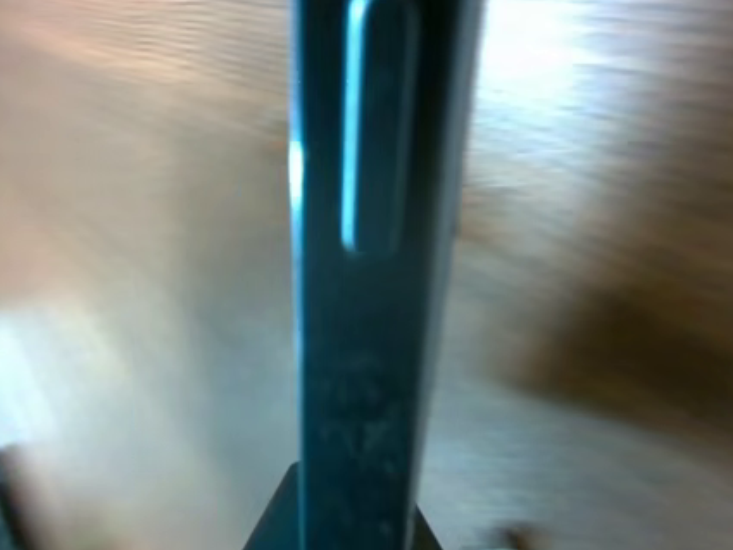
How far is the surface at (661, 319) from me, looking through this camera (mm)? Digits only.

103

From where this photo was taken, how far away is the surface at (85, 226) (mm)? Digits only.

309

Is the surface at (559, 247) located more distant from the camera compared to the surface at (164, 307)?

No

